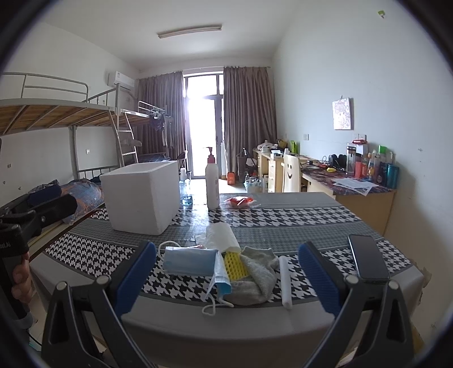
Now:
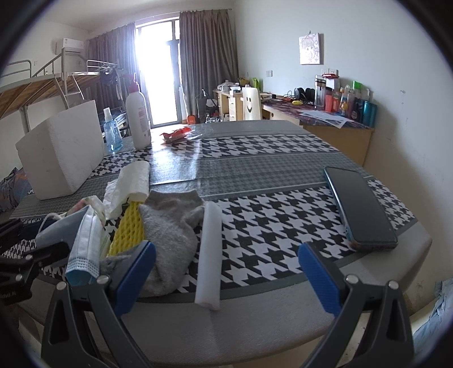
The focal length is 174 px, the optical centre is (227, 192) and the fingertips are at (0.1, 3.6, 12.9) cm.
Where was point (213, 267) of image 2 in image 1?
[288, 289]
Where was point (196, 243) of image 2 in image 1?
[276, 277]
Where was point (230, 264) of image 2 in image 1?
[294, 288]
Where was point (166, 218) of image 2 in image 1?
[259, 263]
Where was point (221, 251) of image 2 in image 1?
[290, 282]
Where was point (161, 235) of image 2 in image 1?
[260, 272]
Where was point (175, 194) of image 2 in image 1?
[260, 250]
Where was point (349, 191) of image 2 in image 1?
[363, 249]
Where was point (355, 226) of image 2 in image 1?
[362, 270]
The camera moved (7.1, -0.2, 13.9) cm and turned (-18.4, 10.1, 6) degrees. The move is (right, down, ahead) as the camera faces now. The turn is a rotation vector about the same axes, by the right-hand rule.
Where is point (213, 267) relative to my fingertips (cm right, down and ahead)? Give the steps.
Match in image 1: (288, 289)
Lens distortion: too large to triangulate
Depth by eye: about 12.8 cm
Right of the camera: about -1.1 cm
Down from the camera: about 5.9 cm
From the fingertips = (right, down, depth) - fingertips = (-1.1, 5.9, 12.8) - (0.1, 3.6, 12.9) = (-1.2, 2.3, -0.1) cm
Is that point where the fingertips would close? no
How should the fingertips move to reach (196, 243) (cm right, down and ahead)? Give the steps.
Match in image 1: (276, 277)
Lens distortion: too large to triangulate
Depth by eye: about 15.1 cm
Right of the camera: about -2.7 cm
Down from the camera: about 4.6 cm
From the fingertips = (right, down, depth) - fingertips = (-2.7, 4.6, 15.1) - (0.1, 3.6, 12.9) = (-2.8, 1.0, 2.2) cm
Is that point where the fingertips would close? no
